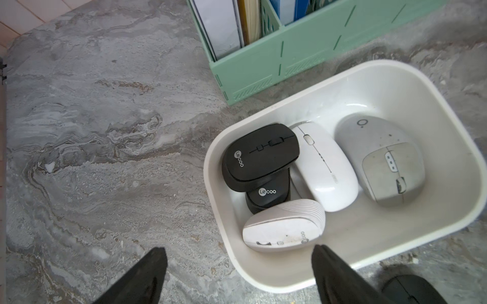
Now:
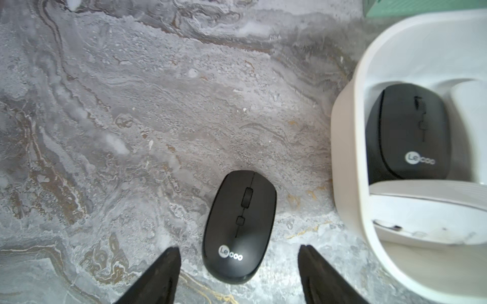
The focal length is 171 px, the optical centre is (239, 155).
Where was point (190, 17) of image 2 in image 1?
[124, 147]
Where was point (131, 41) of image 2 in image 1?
[92, 177]
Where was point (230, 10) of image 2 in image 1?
[147, 133]
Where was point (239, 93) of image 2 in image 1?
[168, 185]
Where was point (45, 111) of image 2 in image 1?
[48, 248]
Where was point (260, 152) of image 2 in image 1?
[193, 220]
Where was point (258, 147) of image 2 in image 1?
[190, 217]
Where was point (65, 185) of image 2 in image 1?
[73, 297]
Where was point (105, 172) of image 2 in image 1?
[97, 276]
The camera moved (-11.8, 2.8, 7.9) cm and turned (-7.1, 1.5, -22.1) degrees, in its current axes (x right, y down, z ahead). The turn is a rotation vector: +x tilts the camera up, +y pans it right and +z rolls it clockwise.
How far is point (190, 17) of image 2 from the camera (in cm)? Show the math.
Same point in image 1: (124, 147)
Lens distortion: small, but non-square pixels can throw off triangulation
Estimated depth ≈ 19.3 cm
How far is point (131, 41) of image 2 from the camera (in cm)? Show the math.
Same point in image 1: (92, 177)
Lens distortion: small, but non-square pixels can throw off triangulation
Estimated depth ≈ 19.7 cm
